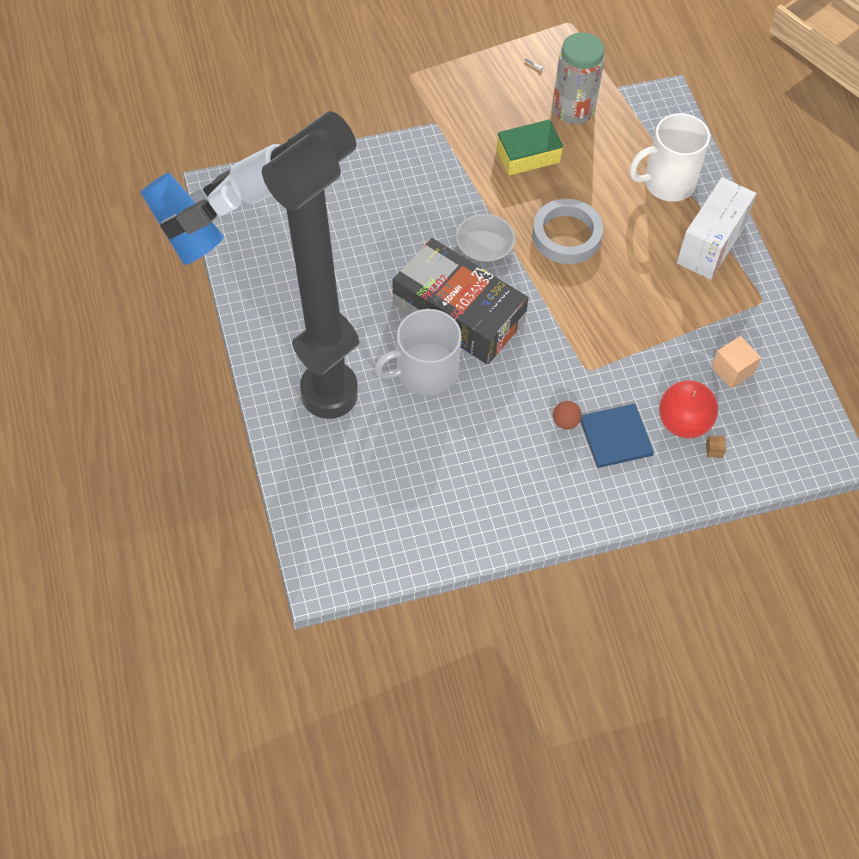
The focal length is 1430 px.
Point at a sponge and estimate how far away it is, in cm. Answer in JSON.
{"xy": [529, 147], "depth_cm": 218.0}
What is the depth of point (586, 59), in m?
2.141
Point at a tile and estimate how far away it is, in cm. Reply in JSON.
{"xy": [616, 435], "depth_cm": 197.2}
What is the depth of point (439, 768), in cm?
247.3
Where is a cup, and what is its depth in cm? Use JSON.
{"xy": [173, 204], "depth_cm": 195.3}
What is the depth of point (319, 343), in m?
1.845
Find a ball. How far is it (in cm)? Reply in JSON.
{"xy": [567, 415], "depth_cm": 195.4}
